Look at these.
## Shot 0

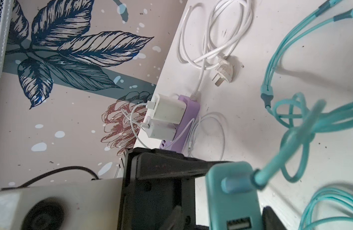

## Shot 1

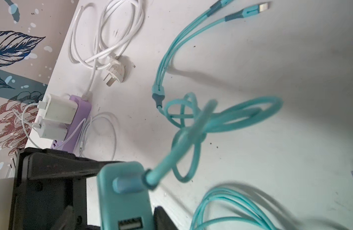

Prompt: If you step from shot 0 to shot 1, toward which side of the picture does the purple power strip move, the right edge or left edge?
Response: left edge

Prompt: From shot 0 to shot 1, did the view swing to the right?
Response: yes

